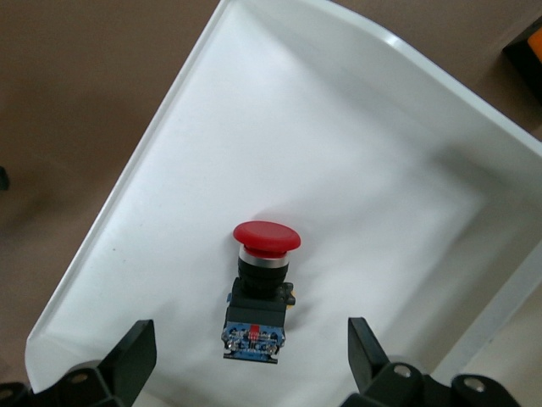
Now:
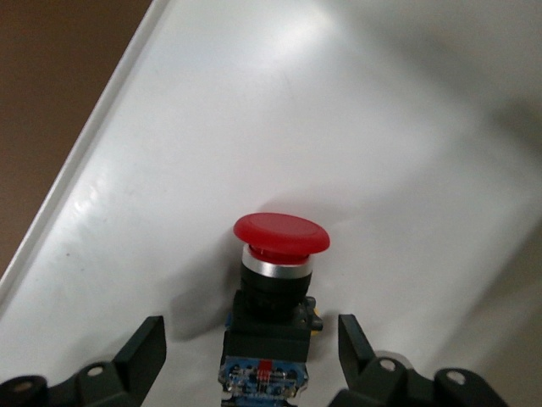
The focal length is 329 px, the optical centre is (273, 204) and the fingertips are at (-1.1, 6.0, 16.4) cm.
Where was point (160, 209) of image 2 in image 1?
[180, 217]
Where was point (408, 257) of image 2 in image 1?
[364, 254]
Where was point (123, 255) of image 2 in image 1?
[153, 250]
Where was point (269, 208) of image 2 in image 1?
[260, 217]
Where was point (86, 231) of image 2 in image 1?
[128, 233]
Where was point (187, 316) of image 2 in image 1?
[199, 294]
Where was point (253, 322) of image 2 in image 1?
[246, 298]
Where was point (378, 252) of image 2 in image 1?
[341, 249]
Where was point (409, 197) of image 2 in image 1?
[365, 211]
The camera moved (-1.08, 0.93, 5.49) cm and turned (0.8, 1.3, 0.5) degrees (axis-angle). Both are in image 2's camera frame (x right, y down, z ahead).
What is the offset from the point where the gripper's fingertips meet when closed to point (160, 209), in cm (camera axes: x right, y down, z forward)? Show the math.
In image 1: (180, 217)
Lens distortion: small
Corrected for the turn = (180, 217) rotated by (-0.8, -1.3, -0.5) degrees = (172, 223)
Parallax in y = 223 - 209 = 14 px
Pixels from centre = 223 - 204 = 19 px
Depth = (focal length * move down - pixels from centre * move ahead) / parallax = (329 * 0.93 - 19 * 5.49) / 14 = (305.97 - 104.31) / 14 = 201.66 / 14 = 14.4 cm
Right of the camera = (x - centre x) * depth / focal length = (160 - 273) * 14.4 / 329 = -4.9 cm
Down from the camera = (y - centre y) * depth / focal length = (209 - 204) * 14.4 / 329 = 0.2 cm
From the fingertips = (right, down, depth) - fingertips = (-4.9, 0.2, 14.4) - (-1.1, 6.0, 16.4) = (-3.8, -5.8, -2.0) cm
Would closing now pinch that exact spot? no
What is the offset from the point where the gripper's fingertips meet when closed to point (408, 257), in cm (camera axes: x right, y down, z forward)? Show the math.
In image 1: (364, 254)
Lens distortion: small
Corrected for the turn = (364, 254) rotated by (-0.8, -1.3, -0.5) degrees = (357, 258)
Parallax in x = 357 - 408 = -51 px
Pixels from centre = 357 - 273 = 84 px
Depth = (focal length * move right - pixels from centre * move ahead) / parallax = (329 * (-1.08) - 84 * 5.49) / (-51) = (-355.32 - 461.16) / (-51) = -816.48 / (-51) = 16.0 cm
Right of the camera = (x - centre x) * depth / focal length = (408 - 273) * 16.0 / 329 = 6.6 cm
Down from the camera = (y - centre y) * depth / focal length = (257 - 204) * 16.0 / 329 = 2.6 cm
From the fingertips = (right, down, depth) - fingertips = (6.6, 2.6, 16.0) - (-1.1, 6.0, 16.4) = (7.7, -3.4, -0.4) cm
Would closing now pinch that exact spot? no
